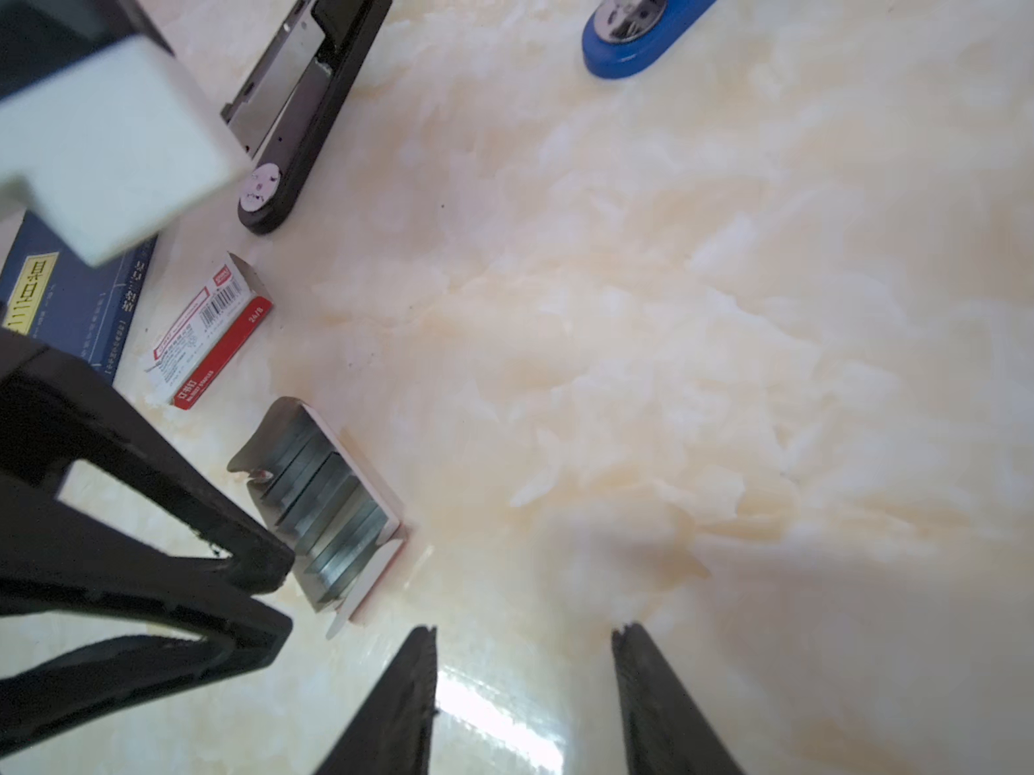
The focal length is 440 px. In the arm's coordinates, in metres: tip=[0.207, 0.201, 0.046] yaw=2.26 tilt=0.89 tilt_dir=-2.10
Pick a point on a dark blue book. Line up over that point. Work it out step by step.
Dark blue book: pixel (70, 303)
Going straight down, the gripper lands at: (571, 628)
Error right in the picture ~ -0.317 m
Error up in the picture ~ 0.166 m
Picture right, in the arm's axes = (cos(yaw), sin(yaw)) = (cos(2.26), sin(2.26)) = (-0.636, 0.772)
Picture up, in the arm's axes = (-sin(yaw), cos(yaw)) = (-0.772, -0.636)
Move = error right * picture right + error up * picture up = -0.317 * (-0.636, 0.772) + 0.166 * (-0.772, -0.636) = (0.073, -0.350) m
Target = tip + move = (0.207, 0.201) + (0.073, -0.350) = (0.280, -0.149) m
Length of the move = sqrt(0.073**2 + (-0.350)**2) = 0.358 m
Lined up to begin with (within 0.02 m)? 0.358 >= 0.02, so no
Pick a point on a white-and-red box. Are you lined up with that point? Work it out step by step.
White-and-red box: pixel (229, 306)
Going straight down, the gripper lands at: (571, 628)
Error right in the picture ~ -0.162 m
Error up in the picture ~ 0.130 m
Picture right, in the arm's axes = (cos(yaw), sin(yaw)) = (cos(2.26), sin(2.26)) = (-0.636, 0.772)
Picture up, in the arm's axes = (-sin(yaw), cos(yaw)) = (-0.772, -0.636)
Move = error right * picture right + error up * picture up = -0.162 * (-0.636, 0.772) + 0.130 * (-0.772, -0.636) = (0.003, -0.208) m
Target = tip + move = (0.207, 0.201) + (0.003, -0.208) = (0.210, -0.007) m
Length of the move = sqrt(0.003**2 + (-0.208)**2) = 0.208 m
Lined up (within 0.02 m)? 0.208 >= 0.02, so no
